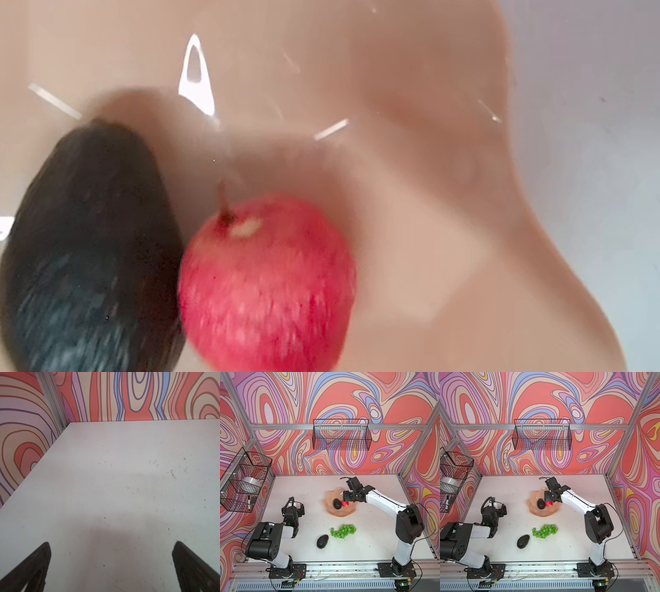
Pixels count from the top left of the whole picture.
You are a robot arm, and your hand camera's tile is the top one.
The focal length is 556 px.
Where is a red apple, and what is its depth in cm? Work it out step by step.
Position in the image: (267, 293)
Edges: (178, 294), (356, 294)
Size in the image = 356 - 178 = 178 px
Real size ≈ 5.3 cm
Distance = focal length × real size / size in the image = 556 × 5.3 / 178 = 16.6 cm
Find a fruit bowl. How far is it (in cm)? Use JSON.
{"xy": [486, 26], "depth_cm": 14.3}
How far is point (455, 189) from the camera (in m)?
0.164
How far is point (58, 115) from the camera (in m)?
0.210
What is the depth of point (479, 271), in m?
0.160
